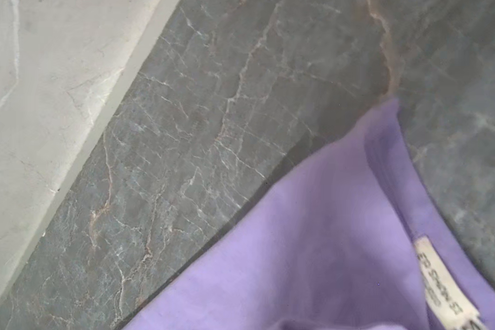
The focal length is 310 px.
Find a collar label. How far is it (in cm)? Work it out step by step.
Position in the image: (440, 285)
Endpoints: (427, 304), (456, 283)
Size in pixels = sqrt((456 - 427)^2 + (304 - 283)^2) = 36 px
Real size: about 1.6 cm
Depth = focal length * real size / size in pixels = 310 * 1.6 / 36 = 13.8 cm
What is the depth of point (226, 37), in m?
0.200
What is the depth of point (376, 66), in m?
0.155
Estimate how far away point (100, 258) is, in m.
0.298
